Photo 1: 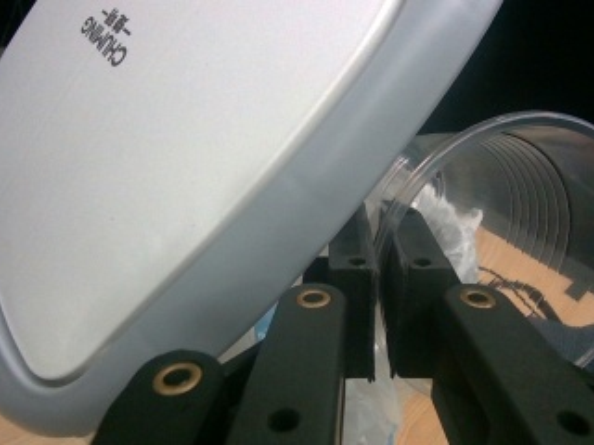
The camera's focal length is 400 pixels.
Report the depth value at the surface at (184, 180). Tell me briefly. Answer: Depth: 0.085 metres.
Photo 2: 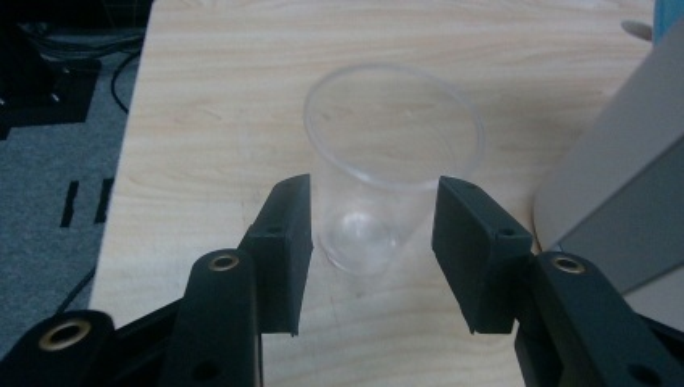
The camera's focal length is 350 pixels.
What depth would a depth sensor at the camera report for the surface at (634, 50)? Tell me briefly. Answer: Approximately 0.385 metres.
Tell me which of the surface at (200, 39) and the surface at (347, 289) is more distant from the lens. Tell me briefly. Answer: The surface at (200, 39) is the more distant one.
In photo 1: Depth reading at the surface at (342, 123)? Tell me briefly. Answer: About 0.072 metres from the camera.
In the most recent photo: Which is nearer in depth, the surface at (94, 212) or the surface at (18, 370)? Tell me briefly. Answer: The surface at (18, 370) is the nearer one.
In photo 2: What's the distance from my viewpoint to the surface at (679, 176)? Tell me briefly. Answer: The surface at (679, 176) sits about 0.131 metres away.
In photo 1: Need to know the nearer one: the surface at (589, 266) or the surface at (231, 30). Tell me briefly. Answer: the surface at (231, 30)
